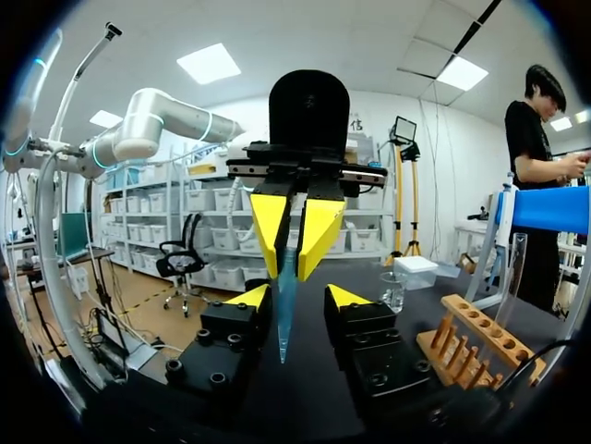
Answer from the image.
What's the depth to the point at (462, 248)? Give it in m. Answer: 2.04 meters
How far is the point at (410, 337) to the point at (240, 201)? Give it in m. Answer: 1.93 meters
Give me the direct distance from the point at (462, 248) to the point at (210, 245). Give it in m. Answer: 3.36 meters
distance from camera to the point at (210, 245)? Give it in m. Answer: 2.06 meters
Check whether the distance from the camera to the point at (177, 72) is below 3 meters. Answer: Yes
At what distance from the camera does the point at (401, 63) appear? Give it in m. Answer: 1.48 meters
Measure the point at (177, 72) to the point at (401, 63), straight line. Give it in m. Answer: 2.66 meters
